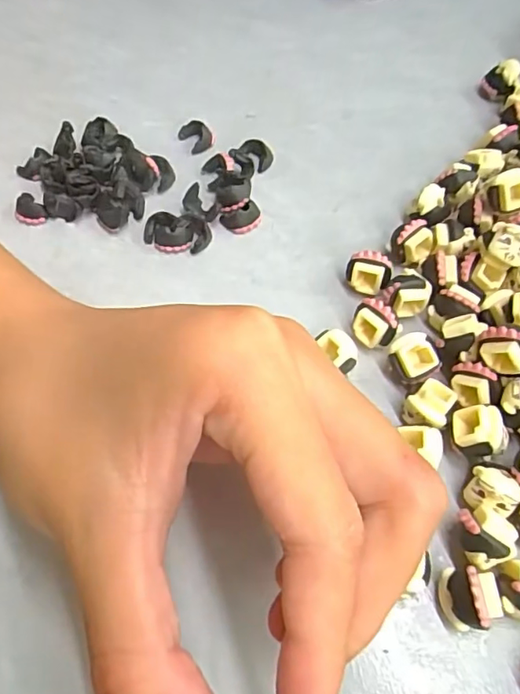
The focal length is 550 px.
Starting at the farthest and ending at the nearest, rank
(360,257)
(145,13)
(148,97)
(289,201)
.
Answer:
(145,13) → (148,97) → (289,201) → (360,257)

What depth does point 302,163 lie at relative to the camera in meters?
0.244

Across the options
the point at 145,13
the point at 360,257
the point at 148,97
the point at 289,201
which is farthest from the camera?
the point at 145,13

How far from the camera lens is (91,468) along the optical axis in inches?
4.57

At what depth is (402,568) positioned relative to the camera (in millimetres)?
111

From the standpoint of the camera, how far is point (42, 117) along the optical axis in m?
0.263

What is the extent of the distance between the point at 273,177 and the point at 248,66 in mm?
77

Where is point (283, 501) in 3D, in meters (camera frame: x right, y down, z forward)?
(0.005, 0.029, 0.105)

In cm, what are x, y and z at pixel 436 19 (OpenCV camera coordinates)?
(9.5, -17.7, 29.7)

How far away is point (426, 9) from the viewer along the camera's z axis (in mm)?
303

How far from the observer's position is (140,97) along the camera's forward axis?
270mm

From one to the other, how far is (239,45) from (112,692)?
0.949 feet

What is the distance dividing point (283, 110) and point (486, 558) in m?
0.209

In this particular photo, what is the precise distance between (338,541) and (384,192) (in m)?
0.171

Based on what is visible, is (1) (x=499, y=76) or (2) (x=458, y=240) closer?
(2) (x=458, y=240)

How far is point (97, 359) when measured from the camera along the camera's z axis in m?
0.121

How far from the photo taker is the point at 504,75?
0.254m

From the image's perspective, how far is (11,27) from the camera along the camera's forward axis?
30.0 centimetres

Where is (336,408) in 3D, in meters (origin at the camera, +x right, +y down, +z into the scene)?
(0.017, 0.014, 0.120)

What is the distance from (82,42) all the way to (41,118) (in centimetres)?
6.2

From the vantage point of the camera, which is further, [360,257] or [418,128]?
[418,128]

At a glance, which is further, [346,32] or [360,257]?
[346,32]

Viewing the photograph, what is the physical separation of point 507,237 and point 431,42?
6.16 inches
